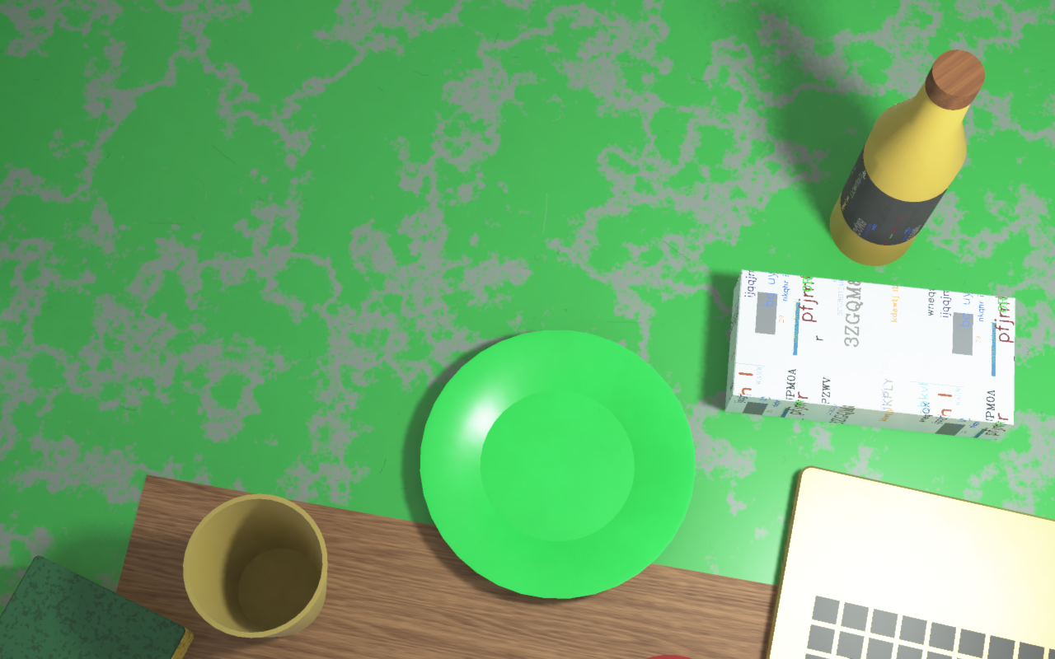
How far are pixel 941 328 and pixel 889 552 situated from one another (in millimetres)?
153

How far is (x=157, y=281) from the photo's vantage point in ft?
3.55

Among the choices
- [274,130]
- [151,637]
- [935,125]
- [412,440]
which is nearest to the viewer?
[935,125]

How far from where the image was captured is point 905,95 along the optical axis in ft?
3.70

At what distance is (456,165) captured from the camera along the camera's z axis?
1.11 m

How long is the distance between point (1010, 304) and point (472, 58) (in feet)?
1.38

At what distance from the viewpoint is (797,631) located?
39.07 inches

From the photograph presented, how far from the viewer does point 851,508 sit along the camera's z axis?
40.07 inches

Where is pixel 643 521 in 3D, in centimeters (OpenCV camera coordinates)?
(7.6, 12.7, 101.6)

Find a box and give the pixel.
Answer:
(872,355)

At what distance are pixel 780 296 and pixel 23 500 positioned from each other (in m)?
0.53

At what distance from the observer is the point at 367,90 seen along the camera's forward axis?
1128mm

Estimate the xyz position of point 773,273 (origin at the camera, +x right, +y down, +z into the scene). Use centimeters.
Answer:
(16.6, -3.8, 103.9)

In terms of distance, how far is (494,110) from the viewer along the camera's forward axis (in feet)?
3.68

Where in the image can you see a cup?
[256,567]

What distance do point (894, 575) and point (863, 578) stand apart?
0.81 inches

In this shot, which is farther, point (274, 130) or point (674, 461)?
point (274, 130)

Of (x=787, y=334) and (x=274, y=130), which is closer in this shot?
(x=787, y=334)

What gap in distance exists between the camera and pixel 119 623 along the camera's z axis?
0.97 m
